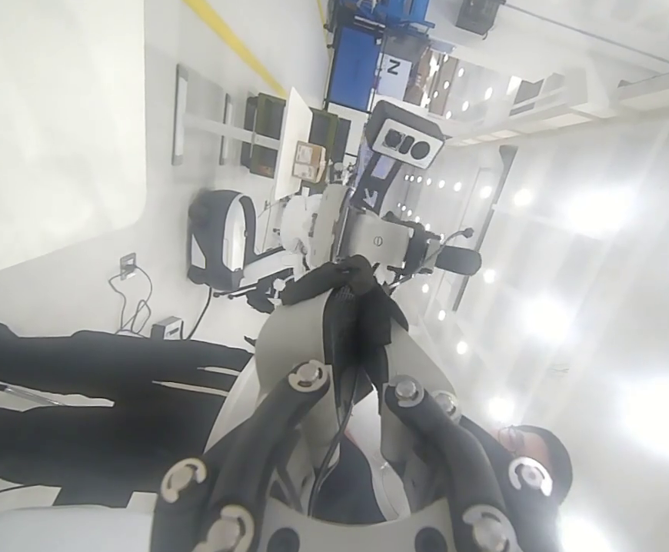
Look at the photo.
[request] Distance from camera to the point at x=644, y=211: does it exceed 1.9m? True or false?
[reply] True.
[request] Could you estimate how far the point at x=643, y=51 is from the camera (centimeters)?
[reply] About 422.0cm.
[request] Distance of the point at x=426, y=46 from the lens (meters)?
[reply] About 5.351m.
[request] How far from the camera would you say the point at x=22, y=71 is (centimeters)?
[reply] About 39.6cm.
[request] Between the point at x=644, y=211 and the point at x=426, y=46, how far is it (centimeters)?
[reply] About 386.5cm.
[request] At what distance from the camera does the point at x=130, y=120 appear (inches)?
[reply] About 22.4in.
